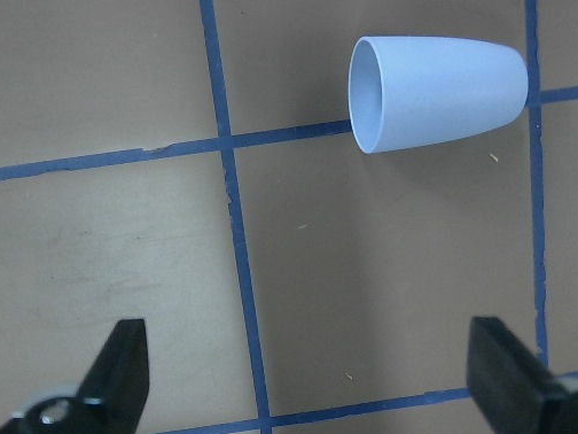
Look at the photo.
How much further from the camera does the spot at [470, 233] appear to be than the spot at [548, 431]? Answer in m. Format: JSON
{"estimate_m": 0.332}
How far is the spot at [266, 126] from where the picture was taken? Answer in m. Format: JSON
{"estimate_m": 0.406}
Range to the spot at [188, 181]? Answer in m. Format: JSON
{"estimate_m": 0.411}
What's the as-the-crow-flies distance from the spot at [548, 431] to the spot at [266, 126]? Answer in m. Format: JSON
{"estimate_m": 0.328}
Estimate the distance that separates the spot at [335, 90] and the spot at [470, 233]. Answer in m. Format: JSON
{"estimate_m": 0.159}
